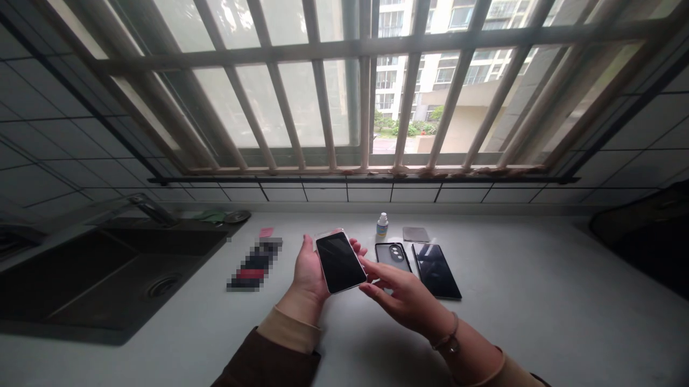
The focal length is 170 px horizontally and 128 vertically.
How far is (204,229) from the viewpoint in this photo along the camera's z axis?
0.588 m

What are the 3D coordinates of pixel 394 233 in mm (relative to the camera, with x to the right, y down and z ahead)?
(140, 163, 542)

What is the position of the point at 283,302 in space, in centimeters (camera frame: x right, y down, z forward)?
(-11.0, 23.8, 28.5)

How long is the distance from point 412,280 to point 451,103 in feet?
1.645

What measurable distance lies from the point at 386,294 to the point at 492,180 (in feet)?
1.733

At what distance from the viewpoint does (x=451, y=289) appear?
373mm

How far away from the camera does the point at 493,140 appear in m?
0.705

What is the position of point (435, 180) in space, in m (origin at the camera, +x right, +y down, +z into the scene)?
(0.271, -0.060, 0.541)

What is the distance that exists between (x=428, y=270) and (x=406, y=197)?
0.299 m

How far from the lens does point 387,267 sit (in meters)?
0.301

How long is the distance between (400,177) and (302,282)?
1.429 ft

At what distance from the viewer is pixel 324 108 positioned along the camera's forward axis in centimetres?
42.8

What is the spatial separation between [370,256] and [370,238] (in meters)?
0.081

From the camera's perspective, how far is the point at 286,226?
593 millimetres

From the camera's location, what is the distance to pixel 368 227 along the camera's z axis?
22.32 inches

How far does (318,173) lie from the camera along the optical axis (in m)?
0.565

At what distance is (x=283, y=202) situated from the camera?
0.641m
